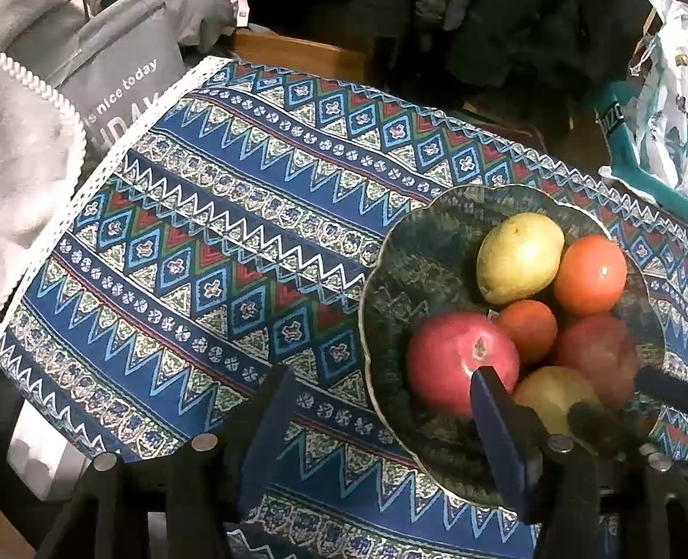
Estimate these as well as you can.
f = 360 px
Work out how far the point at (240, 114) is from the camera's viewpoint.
30.9 cm
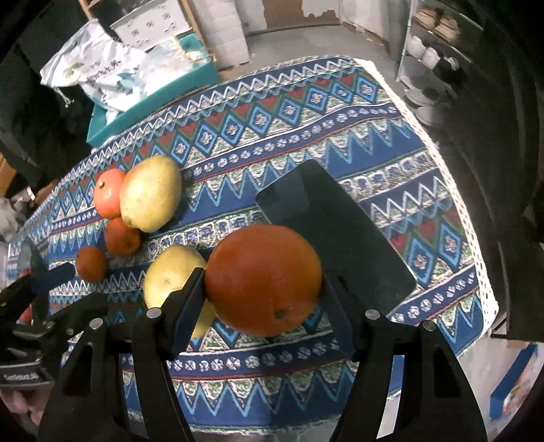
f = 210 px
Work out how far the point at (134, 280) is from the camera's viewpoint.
20.4 cm
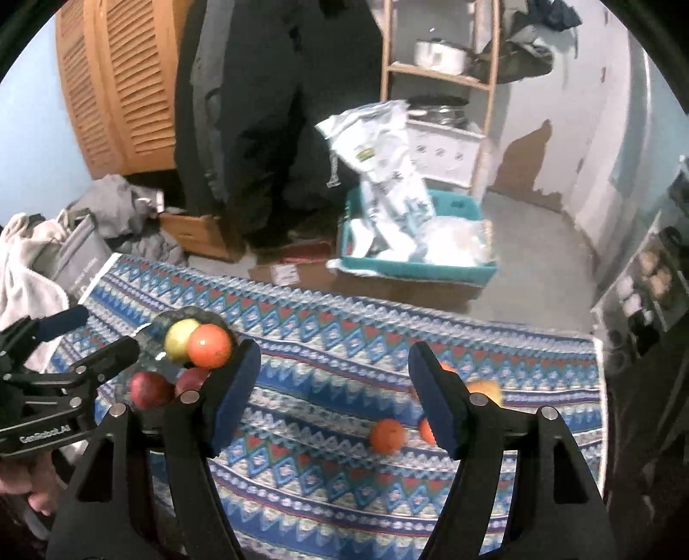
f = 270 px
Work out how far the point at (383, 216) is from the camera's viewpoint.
57.1 cm
